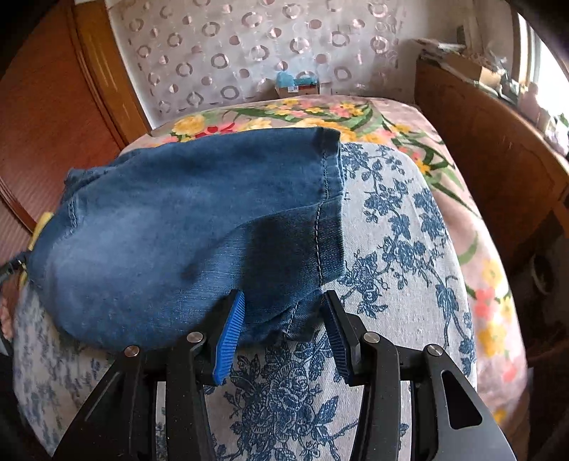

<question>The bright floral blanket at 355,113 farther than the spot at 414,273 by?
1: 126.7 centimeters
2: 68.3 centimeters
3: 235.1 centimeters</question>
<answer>2</answer>
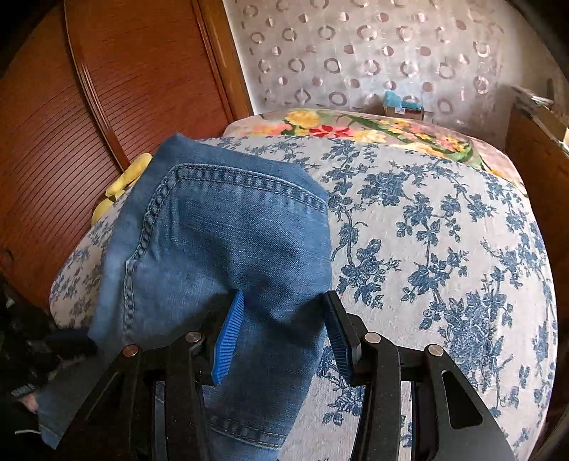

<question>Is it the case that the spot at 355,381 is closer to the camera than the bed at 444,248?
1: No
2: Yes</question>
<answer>2</answer>
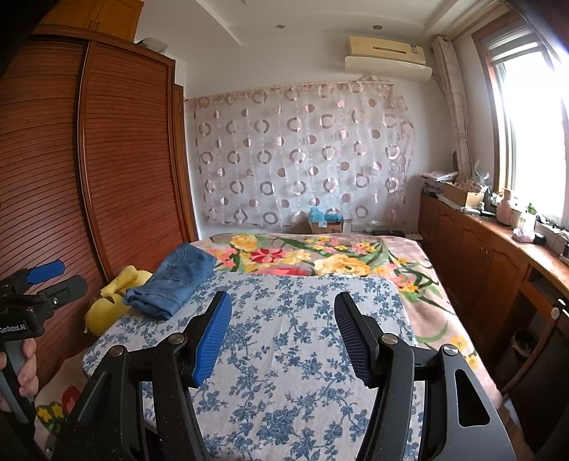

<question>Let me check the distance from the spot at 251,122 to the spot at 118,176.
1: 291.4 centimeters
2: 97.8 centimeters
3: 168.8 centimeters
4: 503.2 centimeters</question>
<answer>2</answer>
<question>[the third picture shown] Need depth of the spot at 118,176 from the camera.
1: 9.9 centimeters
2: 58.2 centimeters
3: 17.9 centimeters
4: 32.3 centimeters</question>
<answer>2</answer>
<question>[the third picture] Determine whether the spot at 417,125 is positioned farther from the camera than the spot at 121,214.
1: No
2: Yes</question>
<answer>2</answer>
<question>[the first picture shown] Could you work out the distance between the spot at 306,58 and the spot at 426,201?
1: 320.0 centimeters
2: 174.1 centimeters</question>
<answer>2</answer>
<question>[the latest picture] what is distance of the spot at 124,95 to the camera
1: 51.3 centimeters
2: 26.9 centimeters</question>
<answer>1</answer>
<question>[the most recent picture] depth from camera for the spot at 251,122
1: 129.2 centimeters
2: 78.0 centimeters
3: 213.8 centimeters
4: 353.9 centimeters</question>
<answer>1</answer>
